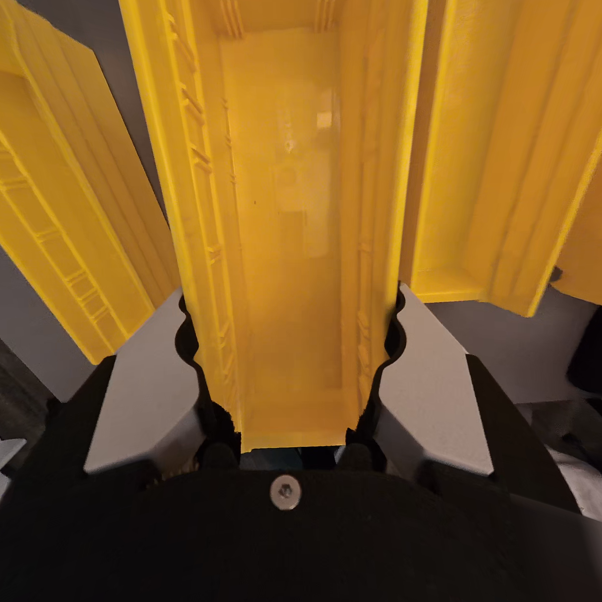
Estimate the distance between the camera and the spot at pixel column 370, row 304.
144 millimeters from the camera.

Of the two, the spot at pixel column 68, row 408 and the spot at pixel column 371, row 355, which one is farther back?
The spot at pixel column 371, row 355 is further.

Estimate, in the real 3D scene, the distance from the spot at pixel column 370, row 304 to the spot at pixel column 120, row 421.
Close to 117 millimeters.

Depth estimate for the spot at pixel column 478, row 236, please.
The depth is 288 millimeters.

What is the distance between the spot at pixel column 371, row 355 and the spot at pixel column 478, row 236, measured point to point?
Close to 226 millimeters.

